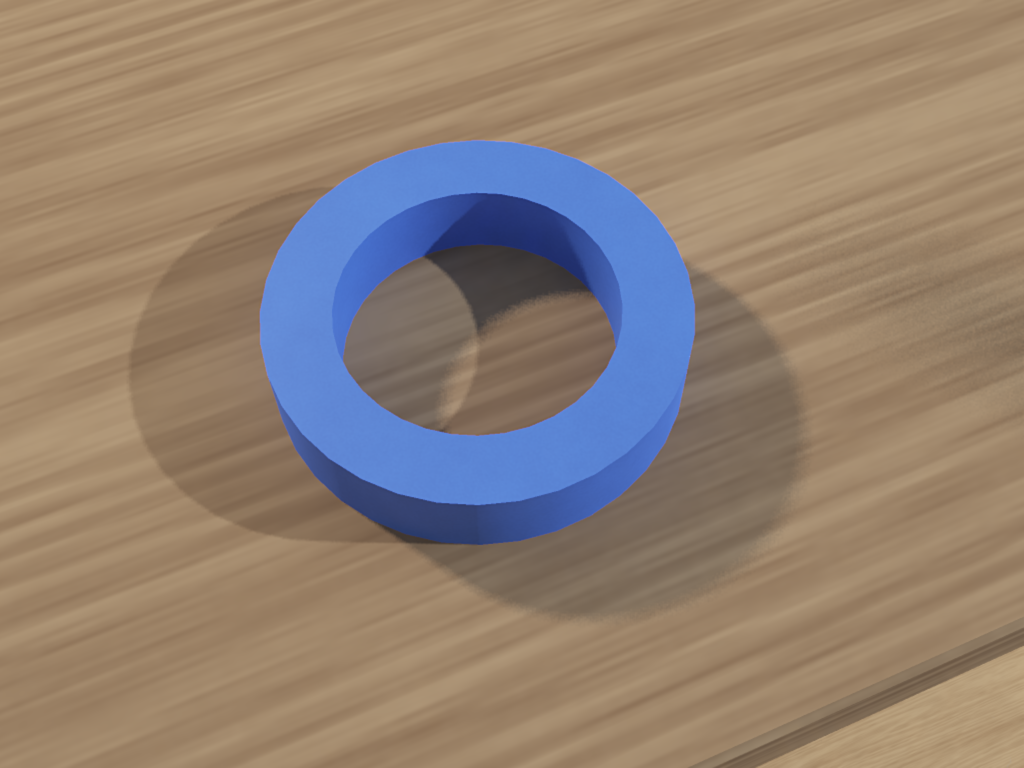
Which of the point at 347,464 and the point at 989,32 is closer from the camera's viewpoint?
the point at 347,464

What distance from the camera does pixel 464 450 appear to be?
32.5 centimetres

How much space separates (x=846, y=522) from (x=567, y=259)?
0.349ft

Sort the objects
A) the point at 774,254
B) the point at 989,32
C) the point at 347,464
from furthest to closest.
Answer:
the point at 989,32 > the point at 774,254 > the point at 347,464

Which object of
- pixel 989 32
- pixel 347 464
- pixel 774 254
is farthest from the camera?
pixel 989 32

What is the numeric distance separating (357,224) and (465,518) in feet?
0.294

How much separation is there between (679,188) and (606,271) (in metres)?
0.053

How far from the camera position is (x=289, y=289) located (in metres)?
0.349

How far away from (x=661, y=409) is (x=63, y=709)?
16.2 cm

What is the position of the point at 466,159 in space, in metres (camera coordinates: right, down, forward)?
(-0.013, -0.063, 0.371)

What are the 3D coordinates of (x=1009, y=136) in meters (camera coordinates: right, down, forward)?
(0.152, -0.076, 0.405)

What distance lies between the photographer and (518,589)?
332mm

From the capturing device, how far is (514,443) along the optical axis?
0.326 metres

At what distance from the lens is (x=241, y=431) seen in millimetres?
355

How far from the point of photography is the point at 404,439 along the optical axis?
32.6cm

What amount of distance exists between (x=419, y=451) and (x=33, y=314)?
12.9cm

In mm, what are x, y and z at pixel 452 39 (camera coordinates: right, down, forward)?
(-19, -111, 427)

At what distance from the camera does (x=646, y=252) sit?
354 mm

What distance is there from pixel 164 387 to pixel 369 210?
0.074 metres

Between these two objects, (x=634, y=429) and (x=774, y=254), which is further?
(x=774, y=254)

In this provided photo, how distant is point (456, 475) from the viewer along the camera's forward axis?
32.1cm

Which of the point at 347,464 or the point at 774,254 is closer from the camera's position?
the point at 347,464

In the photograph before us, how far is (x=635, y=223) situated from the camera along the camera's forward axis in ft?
1.179
